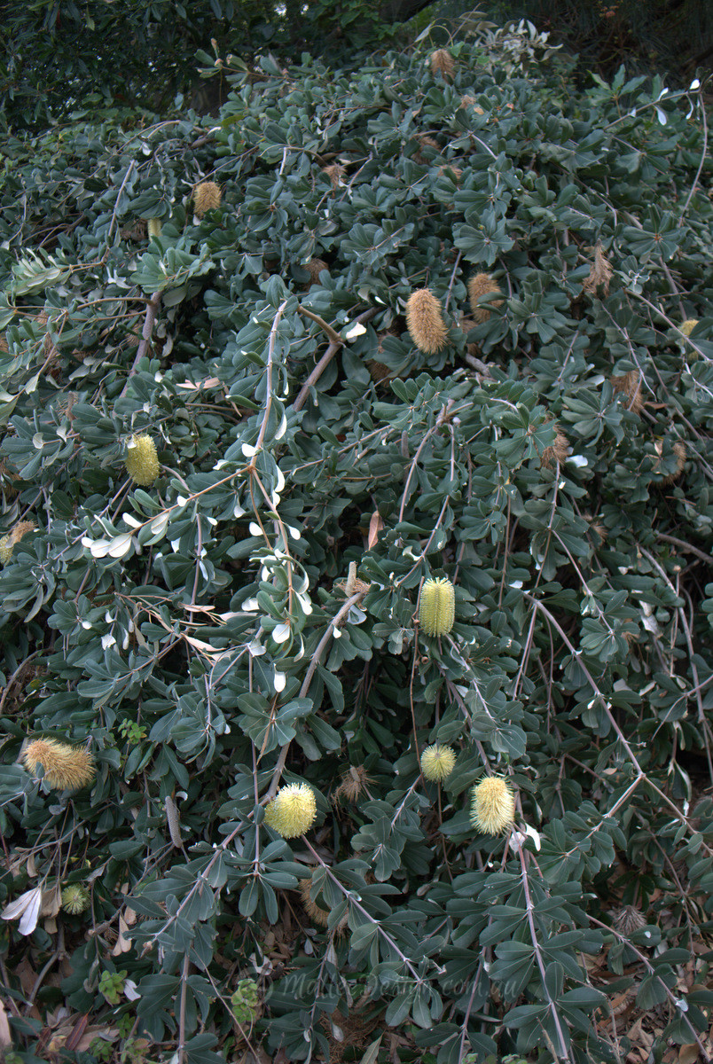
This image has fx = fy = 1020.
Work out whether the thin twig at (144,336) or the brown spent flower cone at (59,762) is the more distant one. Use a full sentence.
For the thin twig at (144,336) versus the brown spent flower cone at (59,762), the deeper object is the thin twig.
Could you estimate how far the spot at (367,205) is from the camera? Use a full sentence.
The spot at (367,205) is at a depth of 174cm.
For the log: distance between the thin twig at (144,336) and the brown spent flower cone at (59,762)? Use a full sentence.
The segment joining the thin twig at (144,336) and the brown spent flower cone at (59,762) has a length of 75cm.
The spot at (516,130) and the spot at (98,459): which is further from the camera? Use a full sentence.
Out of the spot at (516,130) and the spot at (98,459), the one further from the camera is the spot at (516,130).
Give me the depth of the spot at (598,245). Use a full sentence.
The spot at (598,245) is at a depth of 172cm.
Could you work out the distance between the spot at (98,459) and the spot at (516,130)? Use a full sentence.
The spot at (516,130) lies at a distance from the spot at (98,459) of about 93cm.
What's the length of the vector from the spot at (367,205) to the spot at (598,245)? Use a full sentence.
The distance of the spot at (367,205) from the spot at (598,245) is about 40cm.
